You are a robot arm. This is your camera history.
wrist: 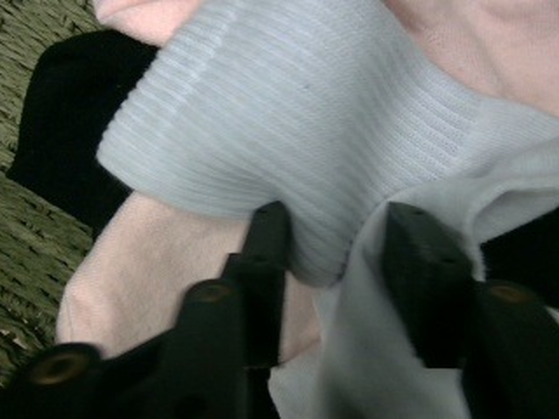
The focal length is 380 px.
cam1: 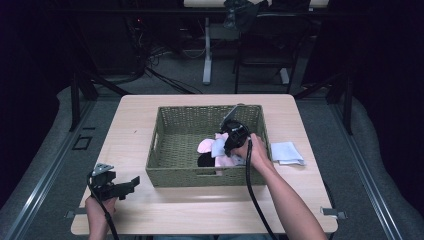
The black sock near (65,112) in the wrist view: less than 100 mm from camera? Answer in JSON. {"answer": false}
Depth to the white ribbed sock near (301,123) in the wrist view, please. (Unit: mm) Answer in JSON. {"answer_mm": 76}
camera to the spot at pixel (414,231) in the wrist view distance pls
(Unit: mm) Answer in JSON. {"answer_mm": 76}
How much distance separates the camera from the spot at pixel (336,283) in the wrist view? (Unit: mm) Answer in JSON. {"answer_mm": 95}
